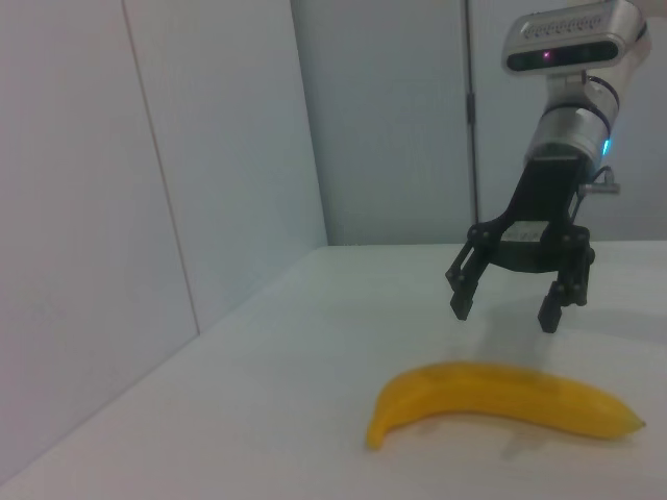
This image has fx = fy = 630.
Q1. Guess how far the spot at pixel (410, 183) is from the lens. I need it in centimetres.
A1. About 98.7 centimetres from the camera.

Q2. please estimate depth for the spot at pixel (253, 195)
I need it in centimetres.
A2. The spot at pixel (253, 195) sits about 86.0 centimetres away.

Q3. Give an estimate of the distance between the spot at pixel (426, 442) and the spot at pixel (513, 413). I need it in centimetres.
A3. Around 7.0 centimetres, point to point.

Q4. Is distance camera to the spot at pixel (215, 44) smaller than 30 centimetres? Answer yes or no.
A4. No

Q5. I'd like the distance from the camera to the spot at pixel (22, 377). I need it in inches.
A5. Its depth is about 20.6 inches.

